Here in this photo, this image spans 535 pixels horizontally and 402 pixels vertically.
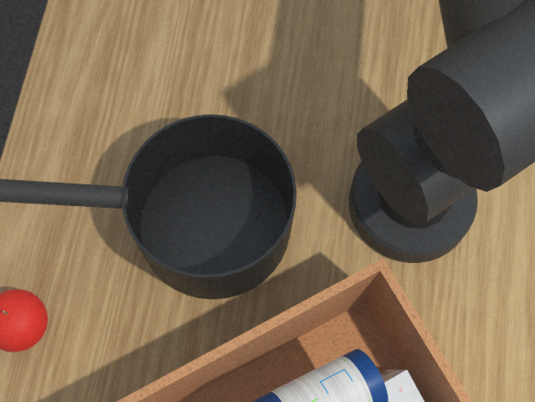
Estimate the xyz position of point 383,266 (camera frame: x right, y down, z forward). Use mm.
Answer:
(105, 60, 721)

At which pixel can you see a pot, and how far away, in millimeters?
(196, 203), 866 millimeters

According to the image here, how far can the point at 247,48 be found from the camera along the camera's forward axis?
0.940 metres

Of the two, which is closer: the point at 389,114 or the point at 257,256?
the point at 389,114

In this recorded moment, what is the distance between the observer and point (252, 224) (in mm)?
857

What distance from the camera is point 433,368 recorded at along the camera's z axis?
2.328ft

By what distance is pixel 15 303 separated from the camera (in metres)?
0.773

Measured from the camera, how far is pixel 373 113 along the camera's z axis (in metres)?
0.911

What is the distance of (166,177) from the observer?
2.876 ft

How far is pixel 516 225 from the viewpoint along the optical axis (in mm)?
863

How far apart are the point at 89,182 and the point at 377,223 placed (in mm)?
319

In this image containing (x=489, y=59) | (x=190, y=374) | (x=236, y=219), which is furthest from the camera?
(x=236, y=219)

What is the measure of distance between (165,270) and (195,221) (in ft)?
0.356

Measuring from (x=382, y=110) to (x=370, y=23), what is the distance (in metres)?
0.117

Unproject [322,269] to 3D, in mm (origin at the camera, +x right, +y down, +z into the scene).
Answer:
(58, 72, 845)

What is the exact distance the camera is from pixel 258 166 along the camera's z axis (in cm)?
87.2

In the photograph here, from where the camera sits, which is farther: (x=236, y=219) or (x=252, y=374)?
(x=236, y=219)

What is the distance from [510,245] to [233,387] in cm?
33.1
